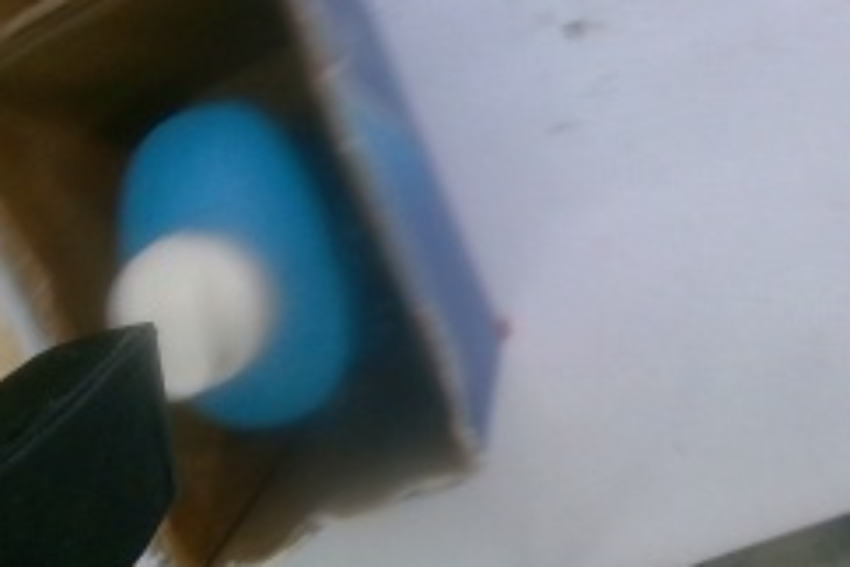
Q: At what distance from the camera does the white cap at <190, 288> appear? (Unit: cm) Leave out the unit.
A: 15.3
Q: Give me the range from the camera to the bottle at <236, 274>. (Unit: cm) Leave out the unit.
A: 15.9
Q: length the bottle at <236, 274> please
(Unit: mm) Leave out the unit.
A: 83
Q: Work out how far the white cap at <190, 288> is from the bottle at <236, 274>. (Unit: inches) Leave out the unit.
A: 0.4
